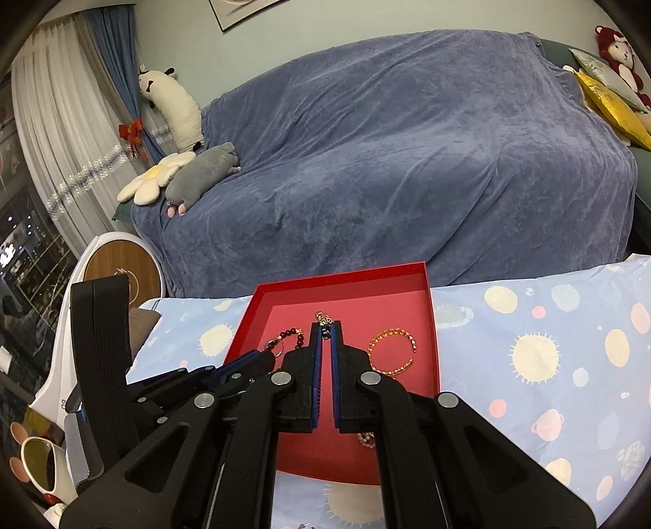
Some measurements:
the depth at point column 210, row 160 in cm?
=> 106.8
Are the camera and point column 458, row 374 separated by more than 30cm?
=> No.
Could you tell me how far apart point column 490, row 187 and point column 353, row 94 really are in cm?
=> 68.5
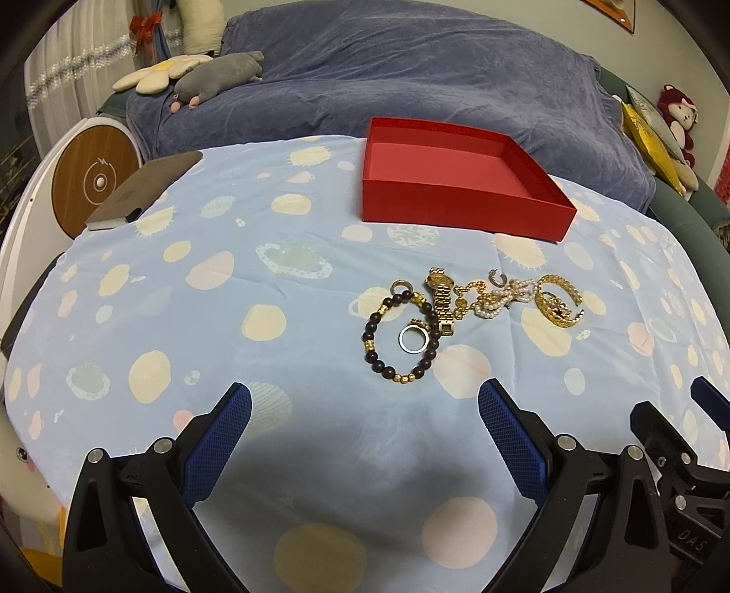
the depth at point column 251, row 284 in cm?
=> 22.2
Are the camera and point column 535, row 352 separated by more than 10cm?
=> Yes.
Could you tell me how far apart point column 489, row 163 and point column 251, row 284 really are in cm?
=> 40.7
